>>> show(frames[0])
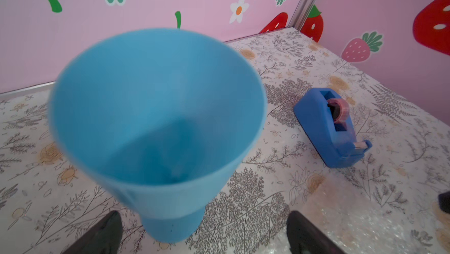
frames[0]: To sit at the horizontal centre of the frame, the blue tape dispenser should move left.
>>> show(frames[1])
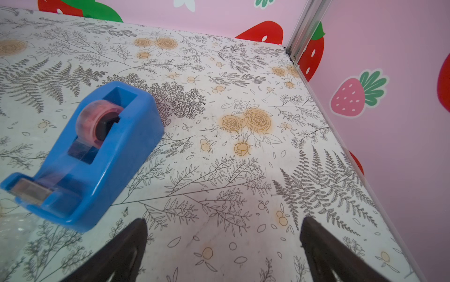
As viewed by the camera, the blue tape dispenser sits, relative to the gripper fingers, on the left.
